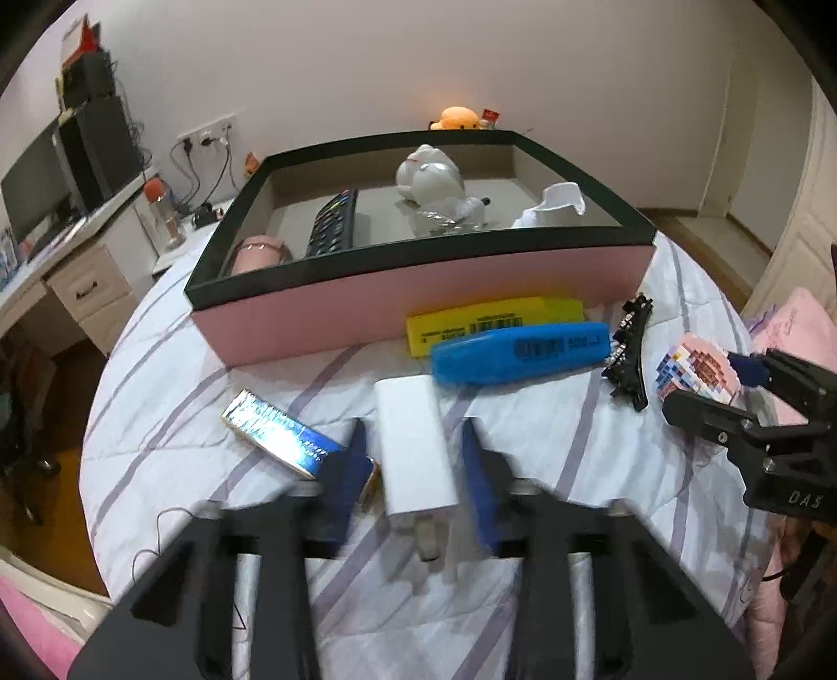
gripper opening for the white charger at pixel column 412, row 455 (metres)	0.02
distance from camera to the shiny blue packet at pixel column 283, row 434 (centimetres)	13
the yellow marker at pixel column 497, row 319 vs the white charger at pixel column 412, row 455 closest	white charger
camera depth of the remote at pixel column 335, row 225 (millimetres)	213
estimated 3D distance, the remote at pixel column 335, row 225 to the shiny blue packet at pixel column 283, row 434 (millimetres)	150
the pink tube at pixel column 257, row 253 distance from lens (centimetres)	17
